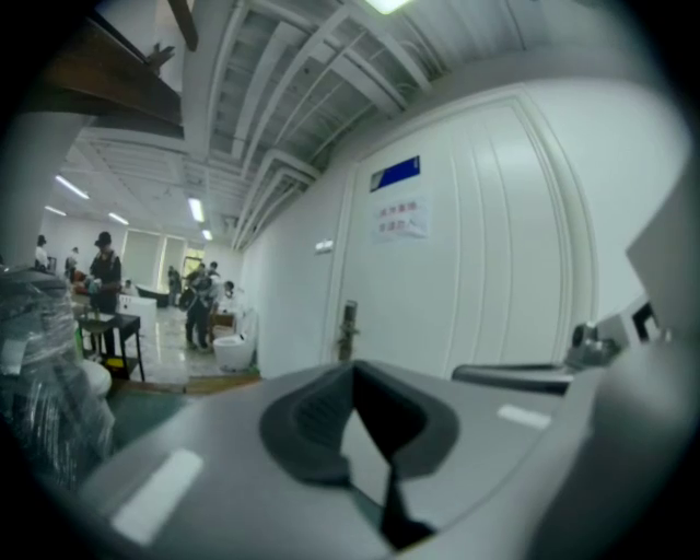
From the lens, point (403, 312) is about 60.6 cm away.
From the lens, point (244, 340) is about 224.4 cm away.
From the lens, point (433, 165) is about 56.7 cm away.
From the lens, point (424, 200) is about 58.9 cm away.
From the lens, point (294, 141) is about 128.1 cm away.
From the lens, point (289, 358) is about 132.3 cm away.
The z-distance from the camera to point (407, 342) is 57.3 cm.
